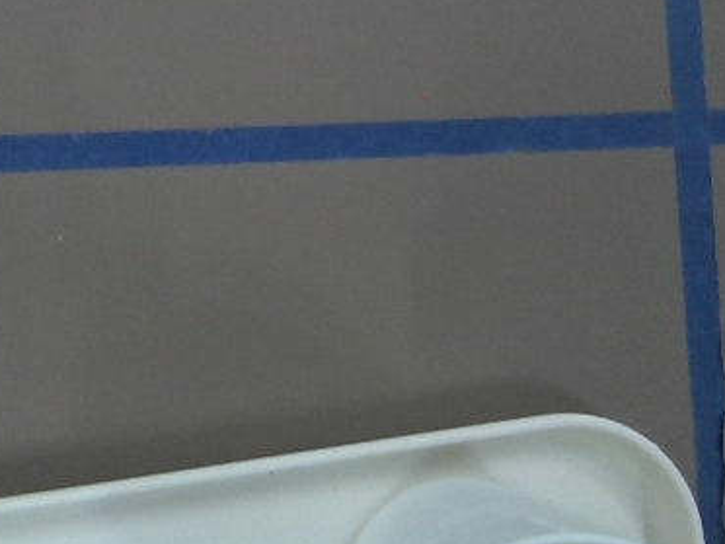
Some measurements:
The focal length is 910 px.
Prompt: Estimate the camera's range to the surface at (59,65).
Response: I'd estimate 0.226 meters.

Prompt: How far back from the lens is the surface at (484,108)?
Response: It's 0.242 meters away.

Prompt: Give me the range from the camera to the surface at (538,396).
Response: Around 0.247 meters.

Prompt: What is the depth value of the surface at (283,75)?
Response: It's 0.234 meters away.

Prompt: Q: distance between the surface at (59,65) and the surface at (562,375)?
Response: It comes to 0.155 meters.

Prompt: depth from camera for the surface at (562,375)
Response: Depth: 0.247 meters.

